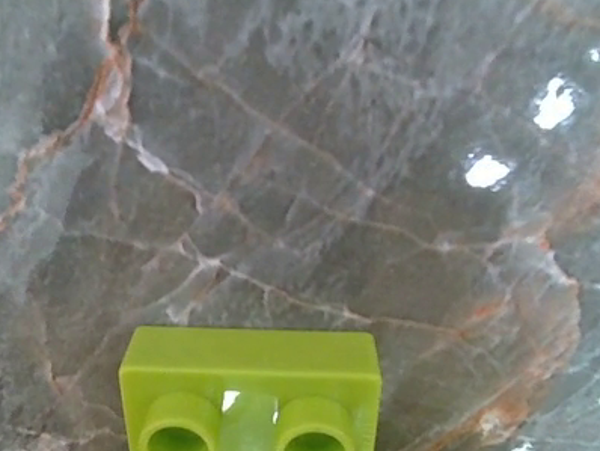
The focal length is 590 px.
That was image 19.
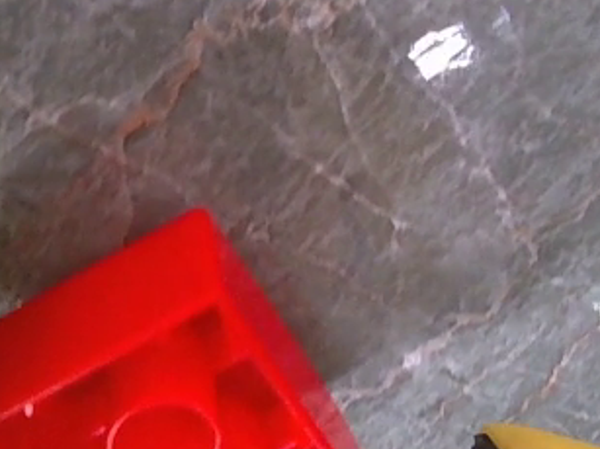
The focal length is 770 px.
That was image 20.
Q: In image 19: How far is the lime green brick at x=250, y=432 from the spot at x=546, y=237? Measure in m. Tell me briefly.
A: My estimate is 0.042 m.
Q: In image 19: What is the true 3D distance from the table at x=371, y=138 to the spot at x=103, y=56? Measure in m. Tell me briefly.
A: approx 0.030 m
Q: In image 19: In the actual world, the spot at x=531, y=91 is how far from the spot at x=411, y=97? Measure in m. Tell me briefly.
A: It comes to 0.012 m.
